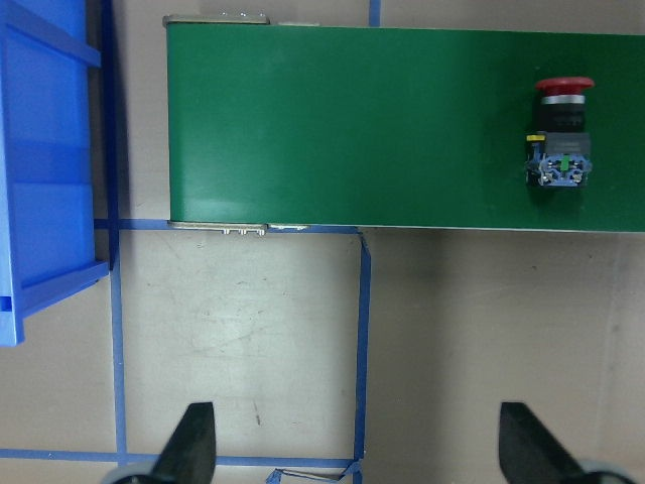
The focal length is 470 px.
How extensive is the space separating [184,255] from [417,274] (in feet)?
0.73

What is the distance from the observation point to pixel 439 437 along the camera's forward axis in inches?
18.57

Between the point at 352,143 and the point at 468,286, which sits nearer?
the point at 352,143

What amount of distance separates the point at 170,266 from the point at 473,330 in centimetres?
29.9

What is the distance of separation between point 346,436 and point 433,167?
28.2cm

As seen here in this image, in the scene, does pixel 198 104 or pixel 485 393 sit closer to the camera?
pixel 198 104

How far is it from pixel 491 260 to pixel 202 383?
0.31 metres

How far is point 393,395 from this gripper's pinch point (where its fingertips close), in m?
0.33

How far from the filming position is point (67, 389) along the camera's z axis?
0.47 meters

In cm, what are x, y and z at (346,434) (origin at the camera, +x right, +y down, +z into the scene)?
(2.1, 19.2, 47.2)

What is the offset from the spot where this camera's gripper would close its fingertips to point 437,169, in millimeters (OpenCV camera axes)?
(76, -116, 208)

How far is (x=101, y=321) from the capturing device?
1.499 feet

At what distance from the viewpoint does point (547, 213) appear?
370 mm

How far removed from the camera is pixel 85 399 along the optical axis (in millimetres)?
468

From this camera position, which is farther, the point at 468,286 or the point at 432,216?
the point at 468,286

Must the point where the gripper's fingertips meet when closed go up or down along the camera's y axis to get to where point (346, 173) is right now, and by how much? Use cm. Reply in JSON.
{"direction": "up", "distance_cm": 11.3}

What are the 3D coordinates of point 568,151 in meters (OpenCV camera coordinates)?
(0.180, -0.068, 0.344)

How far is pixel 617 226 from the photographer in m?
0.37

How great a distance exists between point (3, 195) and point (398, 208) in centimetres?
27.5

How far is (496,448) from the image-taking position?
1.552ft

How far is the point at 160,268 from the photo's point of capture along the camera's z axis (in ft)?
1.48

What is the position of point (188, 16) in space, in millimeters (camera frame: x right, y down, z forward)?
(-102, -171, 351)

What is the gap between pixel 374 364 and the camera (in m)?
0.46

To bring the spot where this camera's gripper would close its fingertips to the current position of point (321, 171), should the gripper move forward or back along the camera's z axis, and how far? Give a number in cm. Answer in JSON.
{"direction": "forward", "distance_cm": 20.9}

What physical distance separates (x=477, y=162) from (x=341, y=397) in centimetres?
26.0
